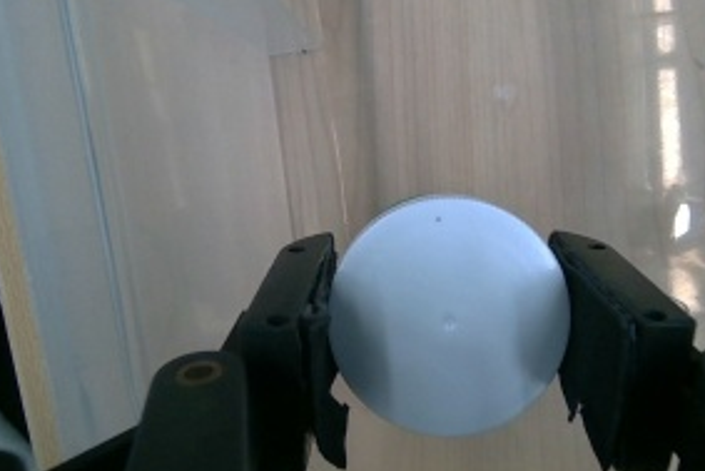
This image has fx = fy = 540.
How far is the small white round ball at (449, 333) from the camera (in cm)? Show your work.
Real span ≈ 3.9 cm
Edges: (449, 198), (449, 434)
Span in pixels = 434 − 198 = 236 px
Distance = focal length × real span / span in pixels = 540 × 3.9 / 236 = 8.9 cm
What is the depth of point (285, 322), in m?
0.07
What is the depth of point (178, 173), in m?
0.17
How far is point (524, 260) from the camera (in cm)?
8.8
